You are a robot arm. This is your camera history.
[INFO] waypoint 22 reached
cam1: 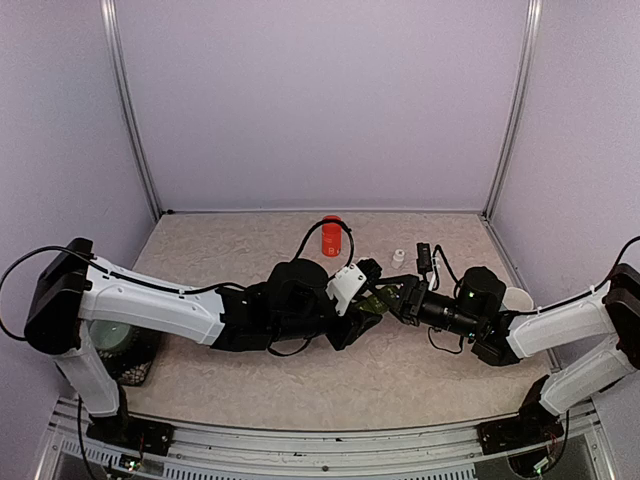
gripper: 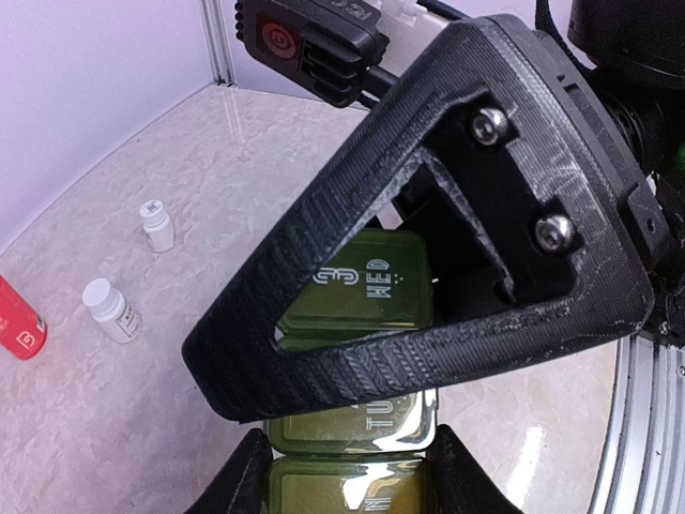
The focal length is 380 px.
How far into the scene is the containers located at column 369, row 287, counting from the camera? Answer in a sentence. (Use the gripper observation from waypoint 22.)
The containers located at column 369, row 287 lie at roughly 0.092 metres from the camera.
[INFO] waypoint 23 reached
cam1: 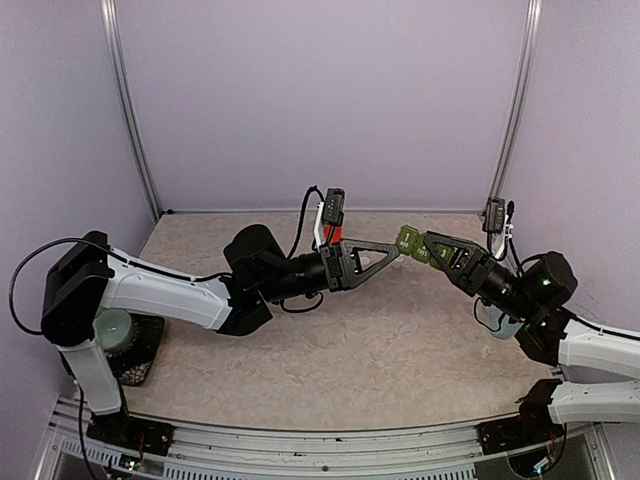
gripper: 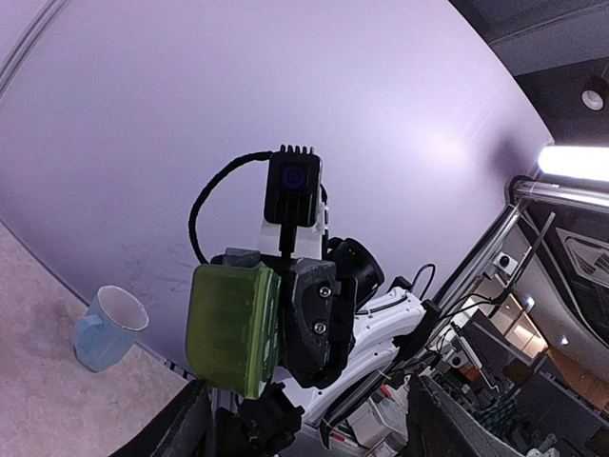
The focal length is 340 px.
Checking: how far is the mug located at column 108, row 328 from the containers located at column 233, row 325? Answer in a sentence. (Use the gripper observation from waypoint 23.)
The straight-line distance between the mug located at column 108, row 328 and the containers located at column 233, row 325 is 0.365 metres.
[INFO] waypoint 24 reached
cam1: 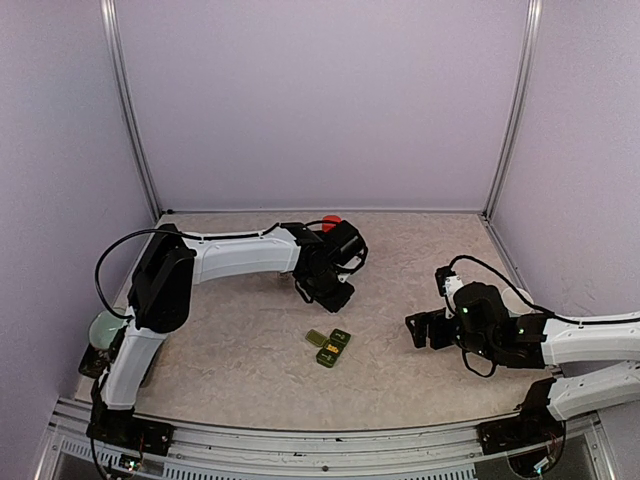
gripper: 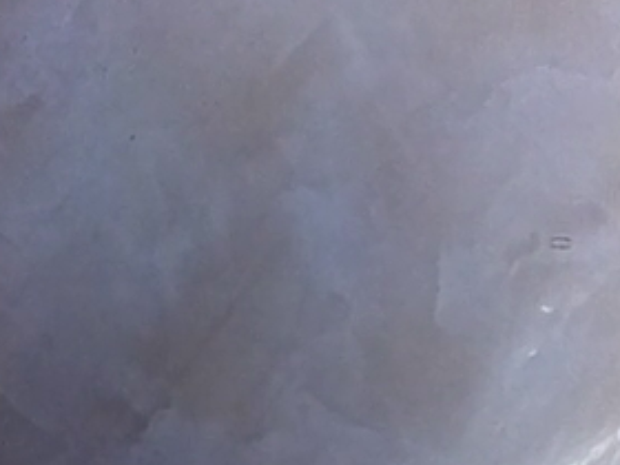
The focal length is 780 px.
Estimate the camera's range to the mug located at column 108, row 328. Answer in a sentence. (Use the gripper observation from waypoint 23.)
The mug located at column 108, row 328 sits 0.359 metres from the camera.
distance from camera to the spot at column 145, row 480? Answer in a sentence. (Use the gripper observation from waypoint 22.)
Relative to the camera, the spot at column 145, row 480 sits at a depth of 0.219 metres.
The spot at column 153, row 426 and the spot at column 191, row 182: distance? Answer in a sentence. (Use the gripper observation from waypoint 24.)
A string stretched from the spot at column 153, row 426 to the spot at column 191, row 182 would measure 0.039 metres.
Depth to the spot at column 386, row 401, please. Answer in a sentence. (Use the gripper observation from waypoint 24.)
The distance between the camera and the spot at column 386, row 401 comes out to 0.119 metres.
